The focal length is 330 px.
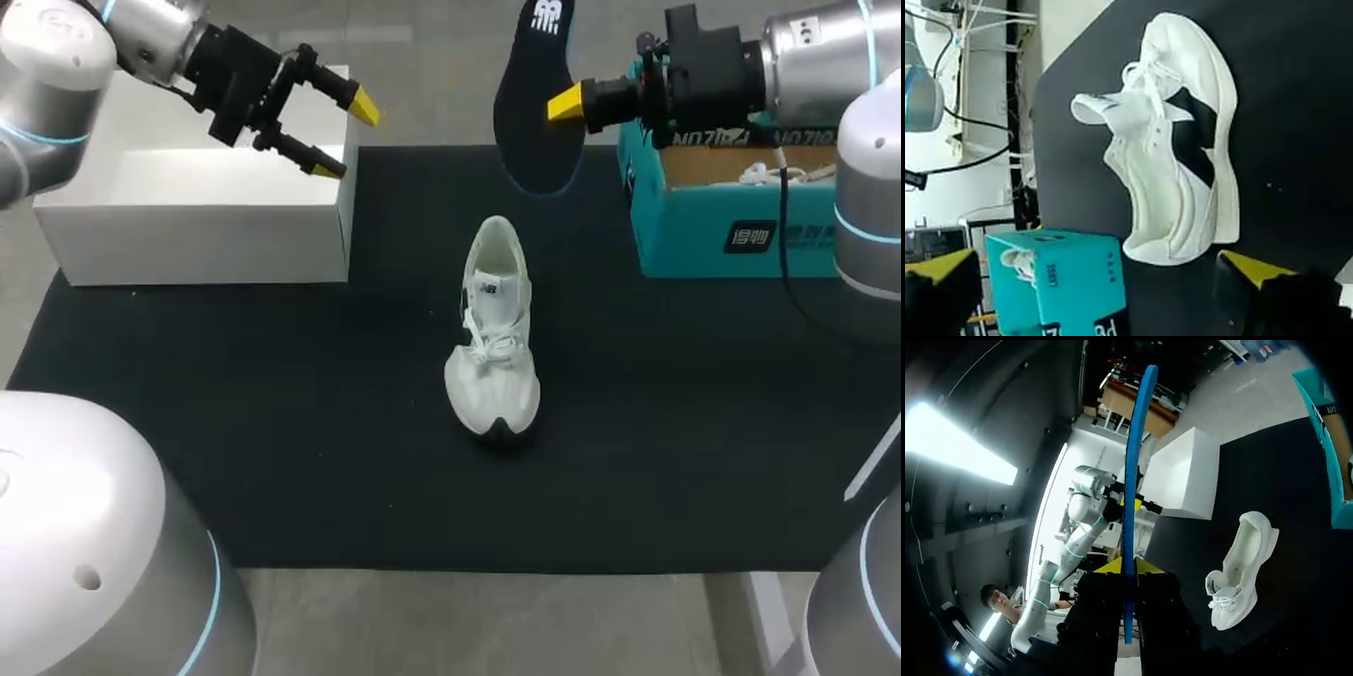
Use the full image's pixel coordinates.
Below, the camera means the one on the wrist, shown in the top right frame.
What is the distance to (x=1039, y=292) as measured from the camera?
1.474 ft

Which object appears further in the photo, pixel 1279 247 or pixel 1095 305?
pixel 1095 305

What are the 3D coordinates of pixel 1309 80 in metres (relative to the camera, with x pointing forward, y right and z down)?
(0.271, 0.177, -0.080)

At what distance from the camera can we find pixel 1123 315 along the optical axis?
1.735ft

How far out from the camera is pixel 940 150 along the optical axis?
2833 mm

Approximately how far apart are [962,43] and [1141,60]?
116.60 inches

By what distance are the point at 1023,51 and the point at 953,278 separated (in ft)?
11.700

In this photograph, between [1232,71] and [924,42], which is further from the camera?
[924,42]

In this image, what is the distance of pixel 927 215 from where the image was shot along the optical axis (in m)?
2.670

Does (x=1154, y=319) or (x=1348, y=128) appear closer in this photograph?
(x=1348, y=128)

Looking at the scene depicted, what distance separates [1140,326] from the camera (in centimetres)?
50.7

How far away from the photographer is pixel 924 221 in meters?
2.641

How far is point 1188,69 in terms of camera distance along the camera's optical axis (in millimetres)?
330

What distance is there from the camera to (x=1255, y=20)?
1.021 ft

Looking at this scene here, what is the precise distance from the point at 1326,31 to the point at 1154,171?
0.735ft

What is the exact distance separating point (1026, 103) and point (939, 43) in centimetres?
129.1

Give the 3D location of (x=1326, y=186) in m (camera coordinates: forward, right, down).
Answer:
(0.265, 0.187, 0.021)

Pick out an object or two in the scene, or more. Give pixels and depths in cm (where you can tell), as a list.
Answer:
- teal cardboard shoebox (1063, 312): 46.6 cm
- white lace-up sneaker (1177, 143)
